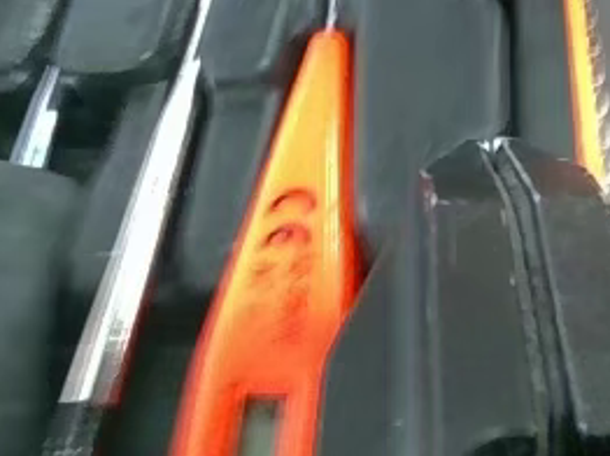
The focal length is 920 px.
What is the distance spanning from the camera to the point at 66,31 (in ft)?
0.437

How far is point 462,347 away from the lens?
62 mm

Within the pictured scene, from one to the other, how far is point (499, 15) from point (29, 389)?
72mm

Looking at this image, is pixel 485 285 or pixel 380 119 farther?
pixel 380 119

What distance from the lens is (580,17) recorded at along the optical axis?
11.6 centimetres

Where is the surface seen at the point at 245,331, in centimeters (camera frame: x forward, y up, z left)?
(10.2, -1.1, 0.6)

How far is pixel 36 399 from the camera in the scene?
4.33 inches

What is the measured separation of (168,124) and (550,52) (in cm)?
5.0

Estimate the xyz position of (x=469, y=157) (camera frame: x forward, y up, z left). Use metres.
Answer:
(0.094, 0.007, -0.017)

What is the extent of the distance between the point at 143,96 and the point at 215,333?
39 millimetres

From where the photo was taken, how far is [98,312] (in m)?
0.113

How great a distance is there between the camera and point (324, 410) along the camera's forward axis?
0.211 ft

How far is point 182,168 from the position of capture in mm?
120

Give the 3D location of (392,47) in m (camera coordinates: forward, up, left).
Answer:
(0.115, 0.023, -0.011)

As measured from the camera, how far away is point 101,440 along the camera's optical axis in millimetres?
108

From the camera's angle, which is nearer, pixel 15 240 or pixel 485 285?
pixel 485 285

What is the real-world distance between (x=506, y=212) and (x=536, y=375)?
2.3 cm

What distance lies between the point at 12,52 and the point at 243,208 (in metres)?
0.048

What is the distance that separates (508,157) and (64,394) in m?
0.057

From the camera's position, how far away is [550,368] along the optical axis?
2.39 inches
